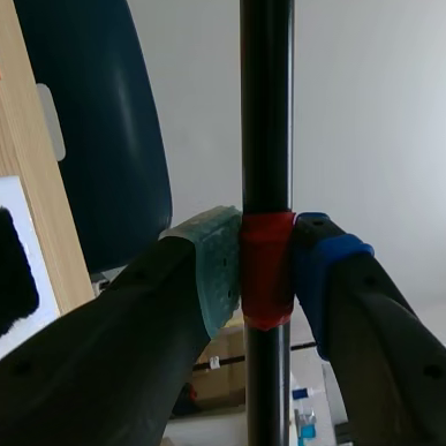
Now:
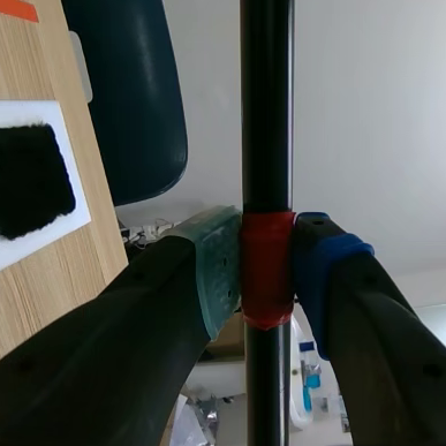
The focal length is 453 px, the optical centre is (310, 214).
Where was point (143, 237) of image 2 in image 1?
hidden
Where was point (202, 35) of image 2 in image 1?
[183, 79]
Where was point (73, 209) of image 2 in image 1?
[35, 307]
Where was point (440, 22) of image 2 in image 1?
[425, 60]
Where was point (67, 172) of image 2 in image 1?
[28, 263]
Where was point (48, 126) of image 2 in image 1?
[4, 209]
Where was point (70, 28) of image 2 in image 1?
[38, 80]
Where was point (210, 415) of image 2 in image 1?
out of view
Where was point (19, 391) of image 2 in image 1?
on the gripper
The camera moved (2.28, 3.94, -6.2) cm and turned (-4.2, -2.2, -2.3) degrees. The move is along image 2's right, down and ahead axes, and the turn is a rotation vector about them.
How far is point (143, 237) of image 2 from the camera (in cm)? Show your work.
Same point in image 1: hidden, so can't triangulate
Depth ≈ 198.6 cm
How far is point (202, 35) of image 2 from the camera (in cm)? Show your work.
Same point in image 1: (183, 79)
Lens distortion: small
Without the rotation = (183, 79) rotated by (4.2, 2.2, 2.3) degrees = (205, 39)
Disparity in y = 39 - 35 = 4 px, too small to triangulate
Depth ≈ 134.7 cm
